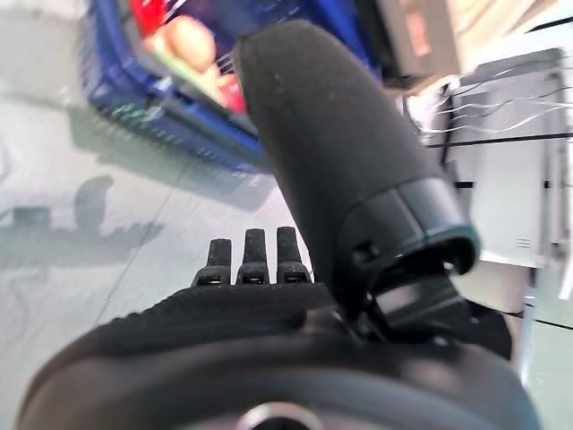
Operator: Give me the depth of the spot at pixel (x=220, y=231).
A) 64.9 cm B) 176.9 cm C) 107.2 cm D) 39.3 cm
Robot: A) 64.9 cm
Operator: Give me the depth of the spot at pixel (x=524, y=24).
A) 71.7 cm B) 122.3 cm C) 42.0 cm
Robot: C) 42.0 cm
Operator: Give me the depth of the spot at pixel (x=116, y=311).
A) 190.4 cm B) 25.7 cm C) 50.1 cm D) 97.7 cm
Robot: C) 50.1 cm
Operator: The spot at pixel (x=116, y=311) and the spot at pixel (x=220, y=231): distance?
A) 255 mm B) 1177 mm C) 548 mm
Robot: A) 255 mm
